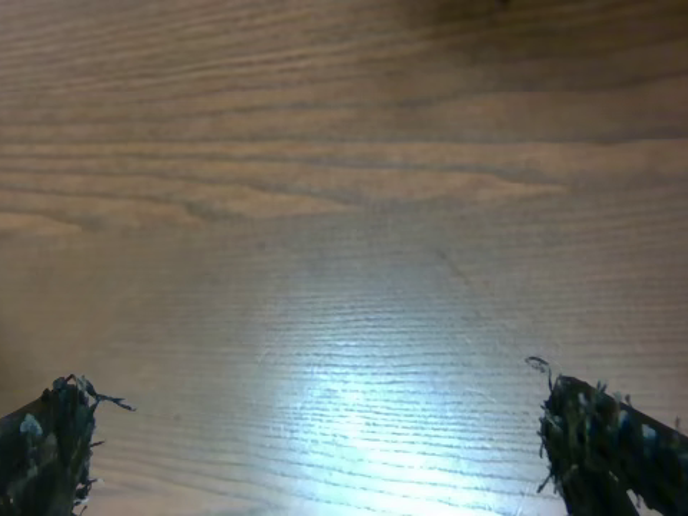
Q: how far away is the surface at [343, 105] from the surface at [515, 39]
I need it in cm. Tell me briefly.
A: 9.0 cm or so.
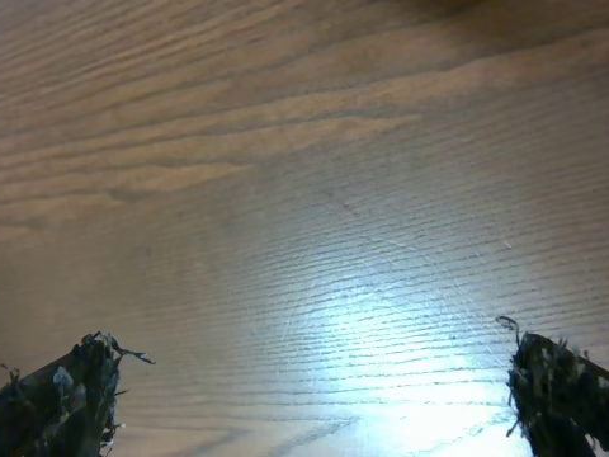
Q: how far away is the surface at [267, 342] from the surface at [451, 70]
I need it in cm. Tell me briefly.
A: 20.0 cm or so.
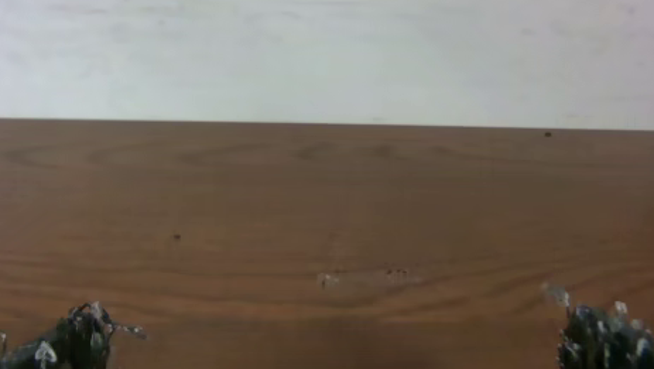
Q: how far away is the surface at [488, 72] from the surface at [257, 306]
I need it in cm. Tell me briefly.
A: 43.6 cm or so.
